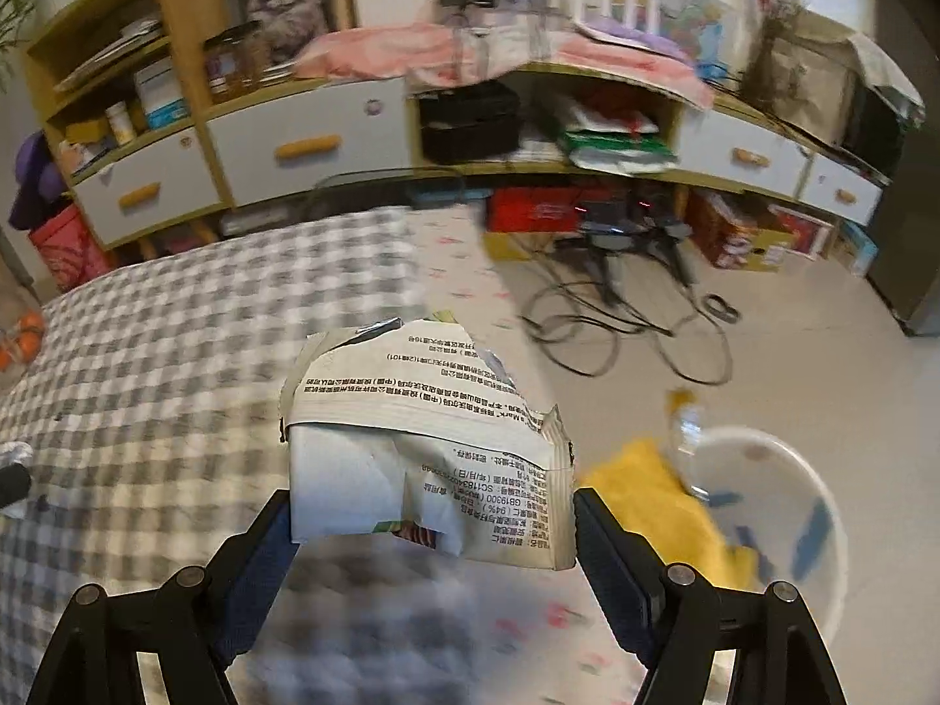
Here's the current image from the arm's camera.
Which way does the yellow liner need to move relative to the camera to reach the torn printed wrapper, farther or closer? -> Closer.
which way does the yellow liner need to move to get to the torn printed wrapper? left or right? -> Left.
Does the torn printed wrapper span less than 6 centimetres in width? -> No.
